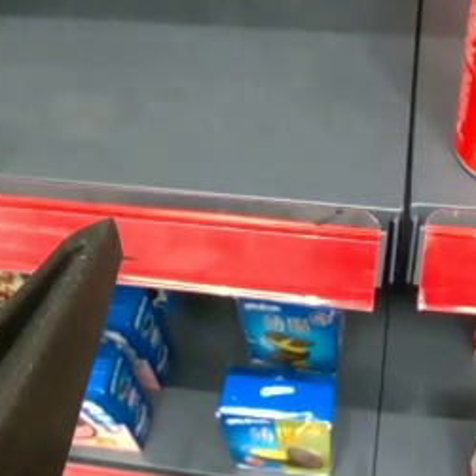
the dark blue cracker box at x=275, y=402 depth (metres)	0.50
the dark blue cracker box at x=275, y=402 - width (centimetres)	9
